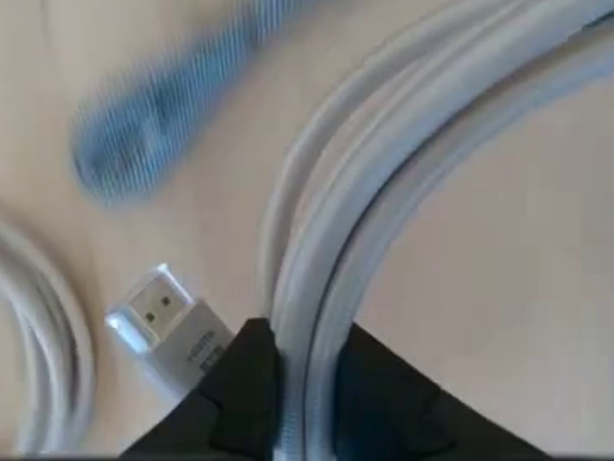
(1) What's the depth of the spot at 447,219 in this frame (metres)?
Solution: Roughly 0.216m from the viewpoint.
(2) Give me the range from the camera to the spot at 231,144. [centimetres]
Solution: Roughly 22.2cm.
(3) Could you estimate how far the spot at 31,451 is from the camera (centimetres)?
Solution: The camera is 23.7cm from the spot at 31,451.
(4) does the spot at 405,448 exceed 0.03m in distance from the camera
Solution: Yes.
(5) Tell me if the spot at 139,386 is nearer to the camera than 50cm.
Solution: Yes.
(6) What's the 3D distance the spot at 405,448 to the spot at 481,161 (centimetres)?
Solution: They're about 16.5cm apart.
